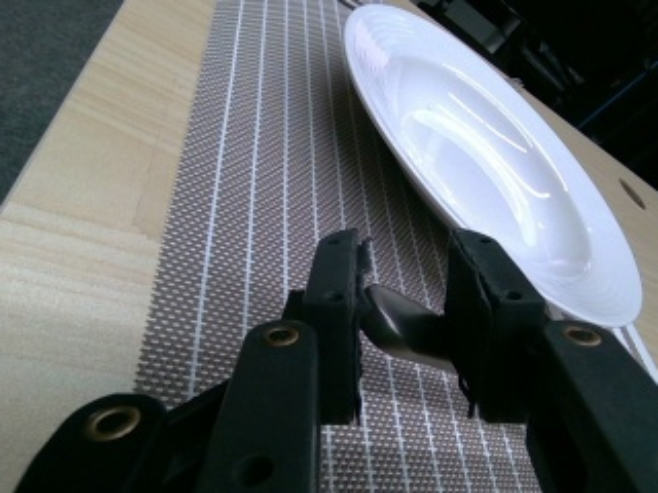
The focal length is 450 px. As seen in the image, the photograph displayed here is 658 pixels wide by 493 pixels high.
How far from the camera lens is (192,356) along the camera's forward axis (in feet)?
0.381

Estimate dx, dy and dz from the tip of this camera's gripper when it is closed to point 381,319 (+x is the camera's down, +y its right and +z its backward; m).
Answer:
(0.008, -0.008, 0.015)

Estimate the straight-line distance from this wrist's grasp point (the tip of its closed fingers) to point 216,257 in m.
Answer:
0.059

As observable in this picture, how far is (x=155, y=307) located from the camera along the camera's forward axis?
0.389ft

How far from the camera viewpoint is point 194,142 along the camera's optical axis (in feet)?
0.524

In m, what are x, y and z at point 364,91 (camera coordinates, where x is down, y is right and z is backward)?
(-0.061, 0.014, -0.173)

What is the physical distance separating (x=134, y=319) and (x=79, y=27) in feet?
4.024

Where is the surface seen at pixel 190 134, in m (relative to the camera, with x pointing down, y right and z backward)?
(-0.039, -0.048, -0.161)

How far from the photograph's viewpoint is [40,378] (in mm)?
97

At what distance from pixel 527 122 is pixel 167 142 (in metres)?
0.249

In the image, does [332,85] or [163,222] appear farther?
[332,85]

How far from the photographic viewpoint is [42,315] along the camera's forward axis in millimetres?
104

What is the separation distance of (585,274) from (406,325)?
0.576 ft

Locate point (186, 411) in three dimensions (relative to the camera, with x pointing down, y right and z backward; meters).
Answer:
(0.024, -0.020, -0.066)

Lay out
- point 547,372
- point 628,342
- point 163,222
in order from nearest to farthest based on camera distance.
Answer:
1. point 547,372
2. point 163,222
3. point 628,342

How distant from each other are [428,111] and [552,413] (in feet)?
0.777

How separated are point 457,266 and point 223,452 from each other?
0.204 feet

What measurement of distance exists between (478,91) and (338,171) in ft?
0.494

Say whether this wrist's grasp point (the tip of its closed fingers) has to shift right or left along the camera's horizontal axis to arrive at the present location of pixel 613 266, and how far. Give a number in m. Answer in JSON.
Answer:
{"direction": "right", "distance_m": 0.141}

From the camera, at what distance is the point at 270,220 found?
0.158 m

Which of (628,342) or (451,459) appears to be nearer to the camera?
(451,459)

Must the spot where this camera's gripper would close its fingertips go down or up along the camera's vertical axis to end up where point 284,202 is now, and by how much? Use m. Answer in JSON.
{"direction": "up", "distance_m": 0.024}

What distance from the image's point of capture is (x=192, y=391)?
0.111m

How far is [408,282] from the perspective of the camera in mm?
180

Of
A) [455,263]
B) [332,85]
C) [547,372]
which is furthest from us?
[332,85]

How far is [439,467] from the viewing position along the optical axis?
137mm

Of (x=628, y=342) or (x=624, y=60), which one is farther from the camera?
(x=624, y=60)
